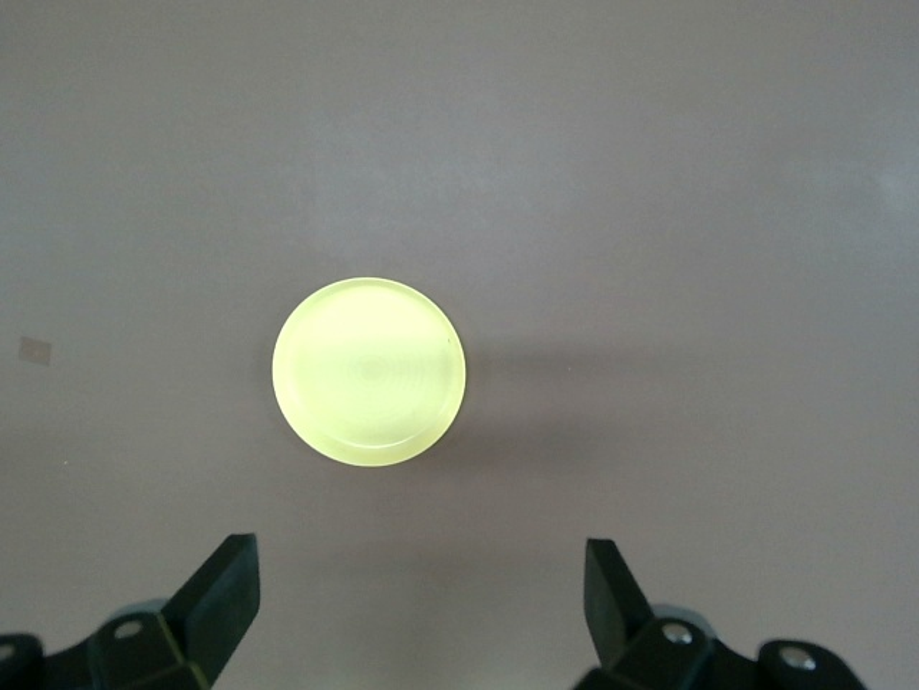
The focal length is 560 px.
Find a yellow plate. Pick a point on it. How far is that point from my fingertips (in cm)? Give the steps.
Where the fingertips would meet: at (426, 549), depth ≈ 16.4 cm
Yellow plate: at (368, 367), depth ≈ 54.8 cm
Ahead = object depth − fingertip depth = 54.8 − 16.4 = 38.4 cm
Right of the fingertips ≈ -8.3 cm
Down from the fingertips ≈ -4.0 cm
Straight-line distance = √(ahead² + right² + down²) = √(38.4² + (-8.3)² + (-4.0)²) = 39.5 cm
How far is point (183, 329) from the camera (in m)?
0.542
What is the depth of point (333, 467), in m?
0.566
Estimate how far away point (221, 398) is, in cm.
55.3
